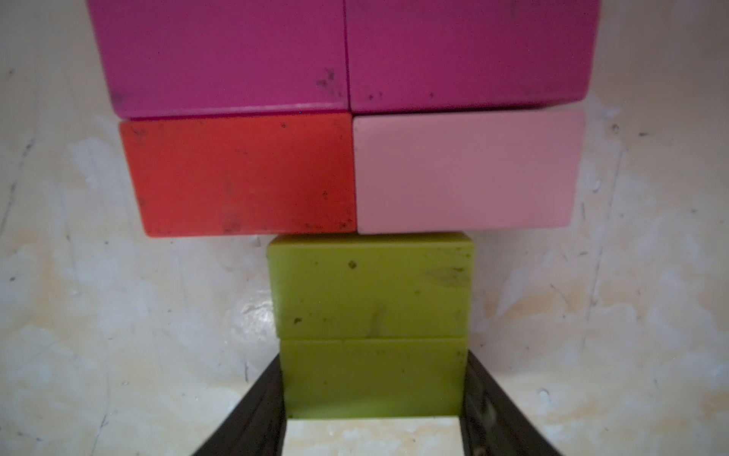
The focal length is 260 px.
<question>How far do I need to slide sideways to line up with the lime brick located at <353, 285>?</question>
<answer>Left 0.5 cm.</answer>
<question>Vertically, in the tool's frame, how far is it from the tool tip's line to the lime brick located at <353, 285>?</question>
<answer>Up 3.8 cm.</answer>
